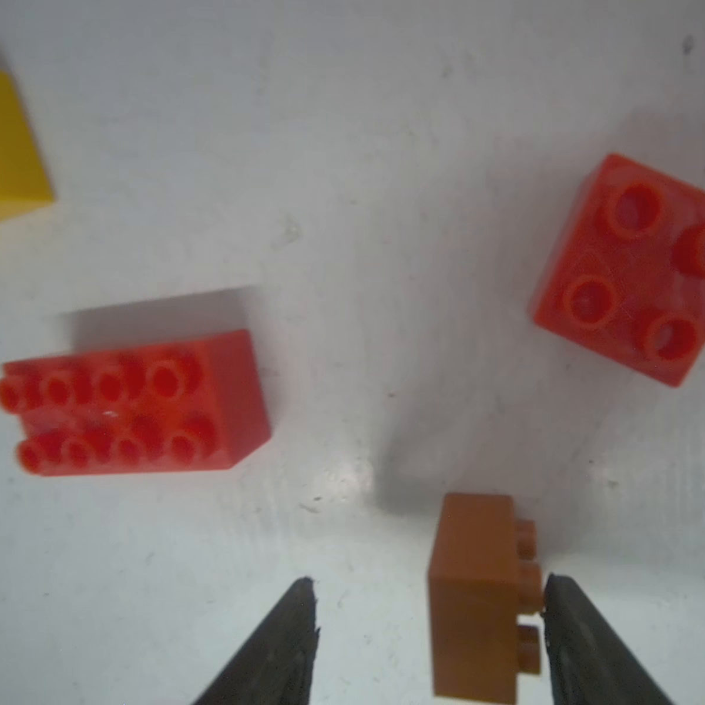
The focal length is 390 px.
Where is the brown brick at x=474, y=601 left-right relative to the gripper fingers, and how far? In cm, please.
right: 1.0 centimeters
